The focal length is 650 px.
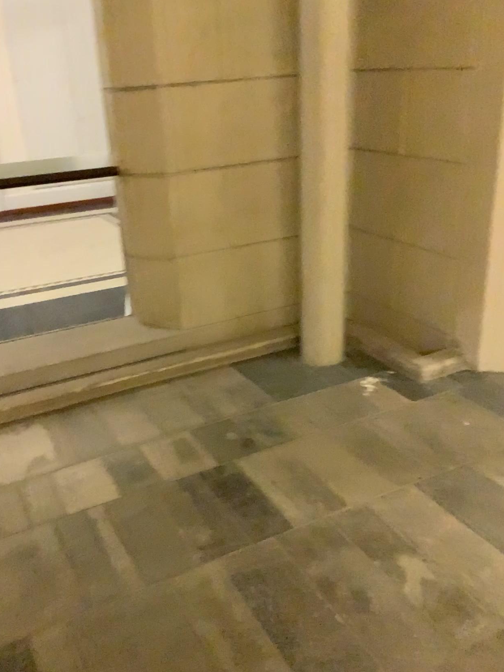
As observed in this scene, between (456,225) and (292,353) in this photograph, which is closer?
(456,225)

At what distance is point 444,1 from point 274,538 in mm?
2343

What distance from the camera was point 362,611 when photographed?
5.74 feet

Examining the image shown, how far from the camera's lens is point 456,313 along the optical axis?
3.11 metres

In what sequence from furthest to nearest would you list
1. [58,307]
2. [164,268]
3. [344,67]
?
[58,307] > [164,268] > [344,67]

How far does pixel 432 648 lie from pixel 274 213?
7.63 feet

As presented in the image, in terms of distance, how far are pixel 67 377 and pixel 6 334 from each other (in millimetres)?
975

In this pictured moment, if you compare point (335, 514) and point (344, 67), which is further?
point (344, 67)

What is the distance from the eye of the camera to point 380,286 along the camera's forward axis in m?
3.62

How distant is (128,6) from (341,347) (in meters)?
1.91

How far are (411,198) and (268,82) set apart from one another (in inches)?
35.6

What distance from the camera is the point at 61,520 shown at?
216cm

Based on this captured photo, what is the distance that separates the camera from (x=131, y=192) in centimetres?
320

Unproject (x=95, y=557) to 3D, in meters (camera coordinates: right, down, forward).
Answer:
(-0.49, 0.68, 1.98)

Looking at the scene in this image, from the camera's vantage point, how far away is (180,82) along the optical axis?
2.98 metres

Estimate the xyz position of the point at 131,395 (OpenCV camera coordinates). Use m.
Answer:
(-0.56, 0.28, 3.00)

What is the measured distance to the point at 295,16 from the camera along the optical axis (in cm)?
310

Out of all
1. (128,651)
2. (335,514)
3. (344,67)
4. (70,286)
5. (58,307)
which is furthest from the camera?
(70,286)

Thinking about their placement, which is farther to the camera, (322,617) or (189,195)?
(189,195)

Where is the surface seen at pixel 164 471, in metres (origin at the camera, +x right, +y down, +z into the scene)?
(-0.33, 0.51, 2.41)

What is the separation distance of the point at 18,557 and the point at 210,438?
88 cm

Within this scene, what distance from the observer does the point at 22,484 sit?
93.1 inches

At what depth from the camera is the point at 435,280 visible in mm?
3205
